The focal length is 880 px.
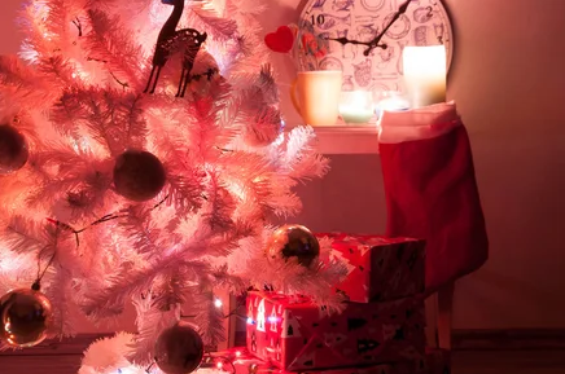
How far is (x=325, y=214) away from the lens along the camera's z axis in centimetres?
290

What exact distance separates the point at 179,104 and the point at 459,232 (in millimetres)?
1007

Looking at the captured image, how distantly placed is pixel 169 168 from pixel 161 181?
10 centimetres

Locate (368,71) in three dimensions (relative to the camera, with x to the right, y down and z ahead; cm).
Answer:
(28, -37, 285)

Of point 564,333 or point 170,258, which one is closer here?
point 170,258

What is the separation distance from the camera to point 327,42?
285 cm

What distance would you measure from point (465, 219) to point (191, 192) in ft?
3.28

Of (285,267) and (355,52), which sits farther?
(355,52)

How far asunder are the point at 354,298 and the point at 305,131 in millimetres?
399

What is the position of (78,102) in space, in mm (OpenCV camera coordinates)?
(-406, -168, 1743)

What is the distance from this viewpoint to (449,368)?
219 cm

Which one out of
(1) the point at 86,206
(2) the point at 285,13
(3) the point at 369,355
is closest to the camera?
(1) the point at 86,206

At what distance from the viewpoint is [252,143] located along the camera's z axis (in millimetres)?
1889

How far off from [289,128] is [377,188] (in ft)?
1.17

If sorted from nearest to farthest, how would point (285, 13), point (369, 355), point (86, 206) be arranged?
1. point (86, 206)
2. point (369, 355)
3. point (285, 13)

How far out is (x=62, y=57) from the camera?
1.81 meters

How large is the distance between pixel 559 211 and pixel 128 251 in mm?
1559

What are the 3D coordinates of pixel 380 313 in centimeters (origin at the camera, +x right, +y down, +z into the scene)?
(23, 29, 204)

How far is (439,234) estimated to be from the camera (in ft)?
8.10

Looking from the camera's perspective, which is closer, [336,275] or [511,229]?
[336,275]

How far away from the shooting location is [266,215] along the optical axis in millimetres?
1869

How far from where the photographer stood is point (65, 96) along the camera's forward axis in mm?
1742

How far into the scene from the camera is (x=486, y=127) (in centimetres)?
286
